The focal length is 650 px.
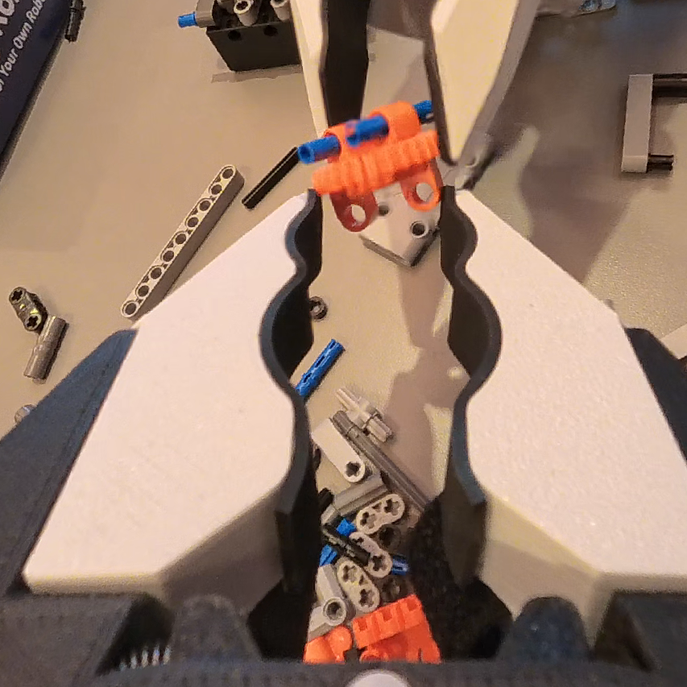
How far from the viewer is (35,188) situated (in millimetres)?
297

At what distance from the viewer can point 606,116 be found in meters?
0.220

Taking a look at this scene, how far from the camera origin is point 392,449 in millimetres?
210

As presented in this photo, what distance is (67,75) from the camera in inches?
12.48

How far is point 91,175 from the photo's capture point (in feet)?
0.949

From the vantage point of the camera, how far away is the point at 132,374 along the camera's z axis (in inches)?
3.51

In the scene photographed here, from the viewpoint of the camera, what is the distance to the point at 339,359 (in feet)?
0.736

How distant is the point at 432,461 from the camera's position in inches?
8.03
